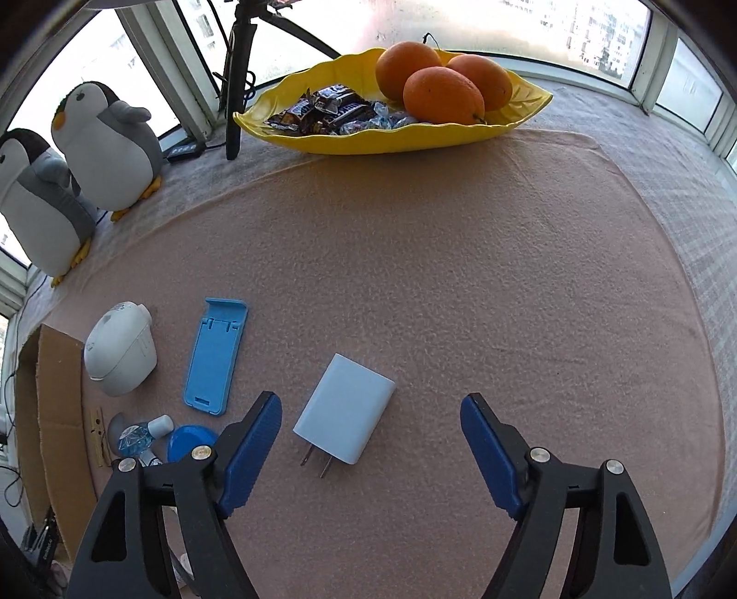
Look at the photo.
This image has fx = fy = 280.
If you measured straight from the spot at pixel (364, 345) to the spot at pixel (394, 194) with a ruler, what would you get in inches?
4.6 in

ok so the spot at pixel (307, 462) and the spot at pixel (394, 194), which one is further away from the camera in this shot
the spot at pixel (394, 194)

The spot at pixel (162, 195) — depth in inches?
10.1 in

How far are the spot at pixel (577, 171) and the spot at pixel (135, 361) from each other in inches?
16.2 in

